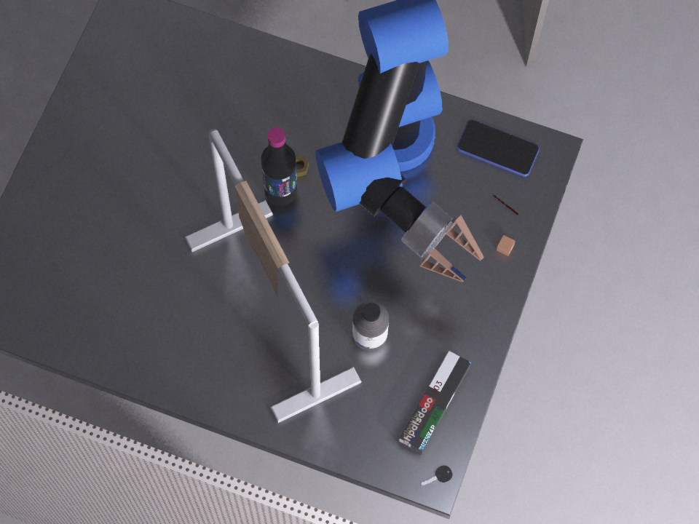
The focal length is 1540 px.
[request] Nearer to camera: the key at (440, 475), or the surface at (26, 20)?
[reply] key at (440, 475)
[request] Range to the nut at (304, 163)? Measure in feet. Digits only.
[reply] 9.2
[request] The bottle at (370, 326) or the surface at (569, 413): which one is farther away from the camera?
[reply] surface at (569, 413)
